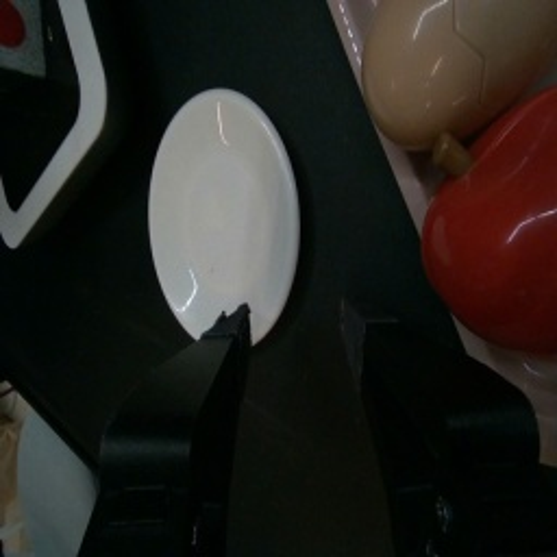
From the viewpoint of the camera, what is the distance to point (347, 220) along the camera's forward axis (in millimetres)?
147

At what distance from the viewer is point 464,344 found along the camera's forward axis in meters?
0.124

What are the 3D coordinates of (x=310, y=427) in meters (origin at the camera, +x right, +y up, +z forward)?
(0.014, -0.055, 0.166)

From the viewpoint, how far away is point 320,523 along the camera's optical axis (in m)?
0.167

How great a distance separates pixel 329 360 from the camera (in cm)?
15.7

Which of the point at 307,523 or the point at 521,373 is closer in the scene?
the point at 521,373

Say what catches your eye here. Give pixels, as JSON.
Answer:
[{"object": "small plate", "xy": [225, 207]}]

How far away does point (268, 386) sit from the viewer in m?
0.178

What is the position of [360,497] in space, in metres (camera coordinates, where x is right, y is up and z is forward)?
(0.036, -0.075, 0.154)

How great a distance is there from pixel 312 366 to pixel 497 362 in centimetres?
7.6

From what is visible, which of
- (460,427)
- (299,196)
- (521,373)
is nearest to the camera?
(460,427)

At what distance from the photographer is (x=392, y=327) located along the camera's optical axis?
0.360 feet

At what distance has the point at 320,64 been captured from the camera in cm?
14.7

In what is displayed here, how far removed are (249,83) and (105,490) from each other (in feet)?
0.477

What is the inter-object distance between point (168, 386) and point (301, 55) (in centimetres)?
12.2

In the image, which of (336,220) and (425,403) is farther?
(336,220)

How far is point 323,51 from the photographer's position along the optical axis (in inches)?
5.77

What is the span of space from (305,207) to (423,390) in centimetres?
9.1
